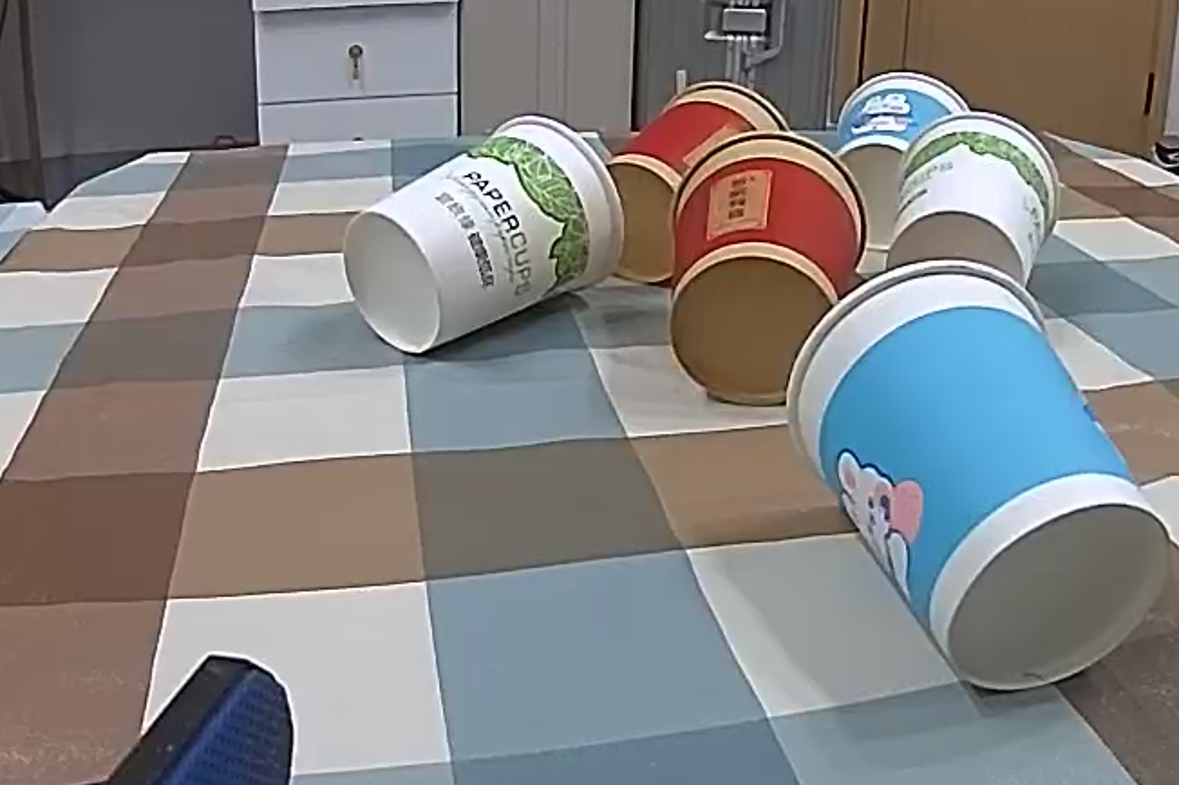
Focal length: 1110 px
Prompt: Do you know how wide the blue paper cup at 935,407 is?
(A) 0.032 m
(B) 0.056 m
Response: (B) 0.056 m

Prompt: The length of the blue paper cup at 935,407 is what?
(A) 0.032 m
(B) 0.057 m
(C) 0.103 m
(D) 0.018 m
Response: (C) 0.103 m

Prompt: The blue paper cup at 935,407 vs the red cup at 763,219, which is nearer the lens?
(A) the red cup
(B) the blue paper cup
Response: (B) the blue paper cup

